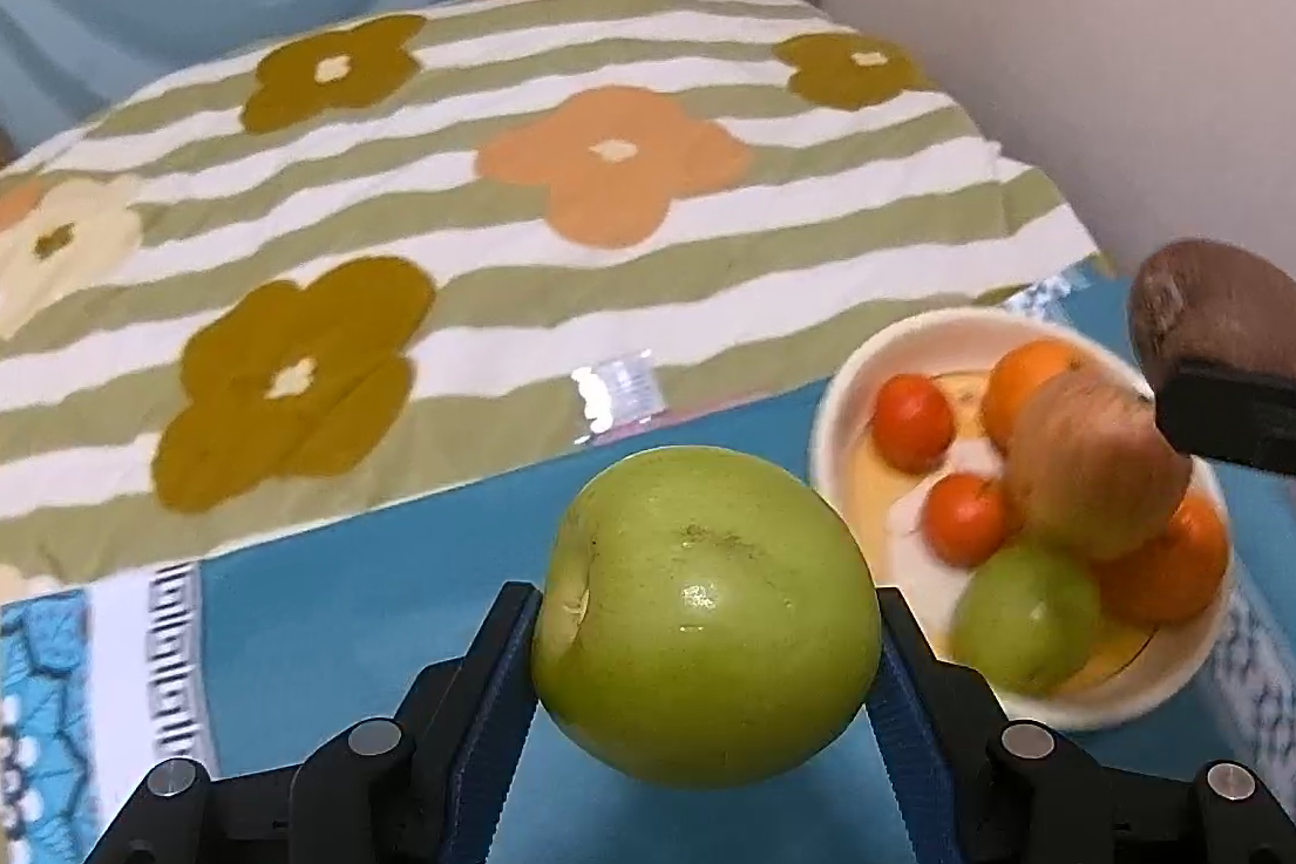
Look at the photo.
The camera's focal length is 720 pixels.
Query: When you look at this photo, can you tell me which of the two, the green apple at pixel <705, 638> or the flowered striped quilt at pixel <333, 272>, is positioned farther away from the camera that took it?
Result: the flowered striped quilt
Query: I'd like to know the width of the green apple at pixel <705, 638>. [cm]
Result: 4.8 centimetres
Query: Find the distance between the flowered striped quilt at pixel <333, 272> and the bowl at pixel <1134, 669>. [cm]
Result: 66.9 centimetres
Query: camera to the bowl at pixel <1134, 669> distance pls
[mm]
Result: 242 millimetres
